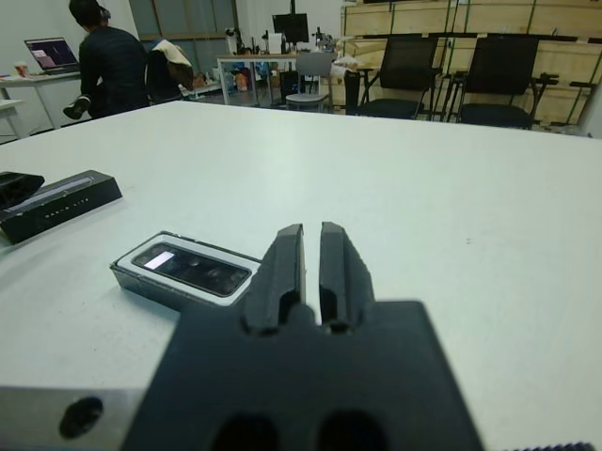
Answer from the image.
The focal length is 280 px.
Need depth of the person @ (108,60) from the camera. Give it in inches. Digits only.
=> 75.1
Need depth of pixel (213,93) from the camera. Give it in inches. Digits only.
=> 194.6
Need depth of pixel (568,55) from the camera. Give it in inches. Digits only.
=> 87.0
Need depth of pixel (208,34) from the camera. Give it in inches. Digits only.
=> 176.4
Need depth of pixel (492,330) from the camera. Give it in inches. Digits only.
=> 6.8
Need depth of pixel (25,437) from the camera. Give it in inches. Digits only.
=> 4.9
